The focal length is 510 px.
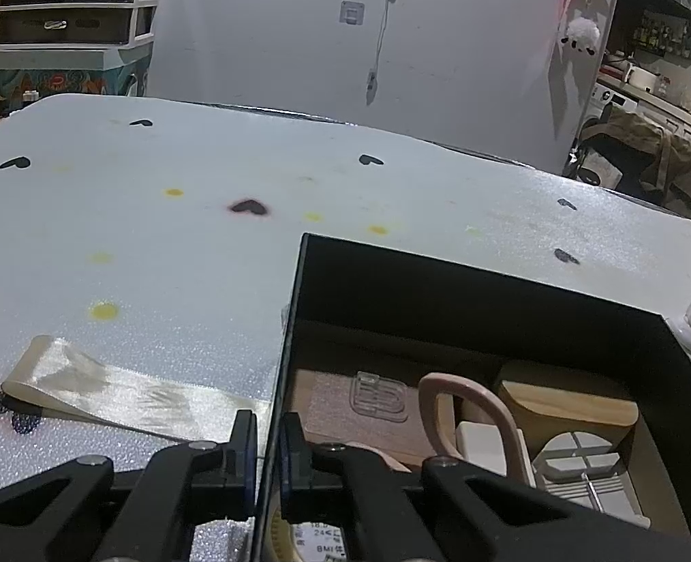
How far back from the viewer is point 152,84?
3.713ft

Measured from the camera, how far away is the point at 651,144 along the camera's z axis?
1154 millimetres

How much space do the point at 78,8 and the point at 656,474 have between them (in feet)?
3.71

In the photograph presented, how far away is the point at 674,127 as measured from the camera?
2.07m

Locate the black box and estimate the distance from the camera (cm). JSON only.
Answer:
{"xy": [475, 285], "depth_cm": 22.4}

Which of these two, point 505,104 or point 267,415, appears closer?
point 267,415

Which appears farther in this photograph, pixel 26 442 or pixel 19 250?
pixel 19 250

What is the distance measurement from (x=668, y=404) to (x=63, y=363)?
0.932 feet

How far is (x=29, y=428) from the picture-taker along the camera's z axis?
16.8 cm

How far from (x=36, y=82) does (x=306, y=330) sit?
93.9 centimetres

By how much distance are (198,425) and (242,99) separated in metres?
1.12

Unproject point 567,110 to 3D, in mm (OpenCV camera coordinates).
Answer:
(603, -452, 1213)

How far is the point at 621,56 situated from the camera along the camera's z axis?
9.272 feet

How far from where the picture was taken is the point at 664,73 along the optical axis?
266.2 cm

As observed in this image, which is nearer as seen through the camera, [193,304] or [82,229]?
[193,304]

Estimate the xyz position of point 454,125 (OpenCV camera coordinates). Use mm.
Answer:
(285, -393, 1233)

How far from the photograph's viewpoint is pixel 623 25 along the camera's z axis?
286.7cm

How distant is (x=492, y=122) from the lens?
1.23 m
